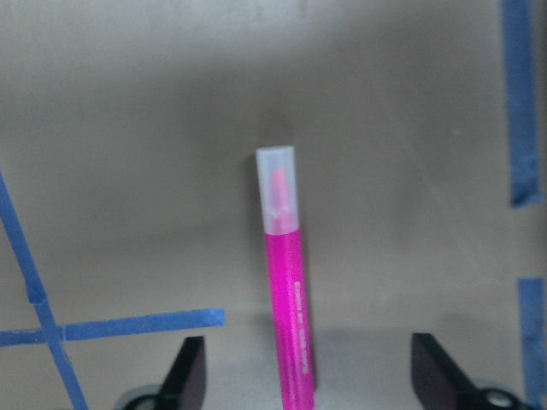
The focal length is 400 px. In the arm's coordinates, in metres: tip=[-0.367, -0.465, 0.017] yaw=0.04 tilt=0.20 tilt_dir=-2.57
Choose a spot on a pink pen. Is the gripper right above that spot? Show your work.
Pink pen: pixel (276, 160)
Spot straight below the gripper: (312, 313)
Error right in the image ≈ -0.014 m
Error up in the image ≈ 0.074 m
Image right, in the arm's axes = (cos(yaw), sin(yaw)) = (cos(0.04), sin(0.04)) = (0.999, 0.040)
Image up, in the arm's axes = (-sin(yaw), cos(yaw)) = (-0.040, 0.999)
Move = error right × image right + error up × image up = -0.014 × (0.999, 0.040) + 0.074 × (-0.040, 0.999) = (-0.017, 0.073) m
Goal = tip + move = (-0.367, -0.465) + (-0.017, 0.073) = (-0.384, -0.392) m
Distance to move = √((-0.017)² + 0.073²) = 0.075 m
Lined up (within 0.02 m)? 0.075 ≥ 0.02, so no
